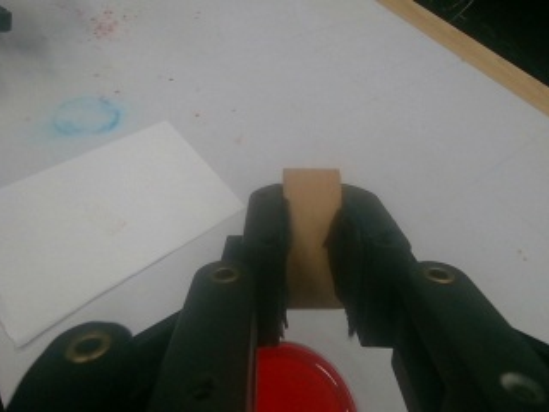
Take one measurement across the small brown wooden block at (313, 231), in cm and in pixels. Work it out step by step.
Actual size ≈ 3.6 cm
Edge pixels: (313, 169), (313, 308)
Apparent size = 308 − 169 = 139 px
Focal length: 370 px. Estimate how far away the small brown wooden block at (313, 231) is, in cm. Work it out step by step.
Depth = focal length × actual size ÷ apparent size = 370 × 3.6 ÷ 139 = 9.6 cm
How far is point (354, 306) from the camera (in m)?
0.081
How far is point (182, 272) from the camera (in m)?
0.227
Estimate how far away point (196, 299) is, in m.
0.065
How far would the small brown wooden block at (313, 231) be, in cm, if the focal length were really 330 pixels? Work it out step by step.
Depth = focal length × actual size ÷ apparent size = 330 × 3.6 ÷ 139 = 8.5 cm
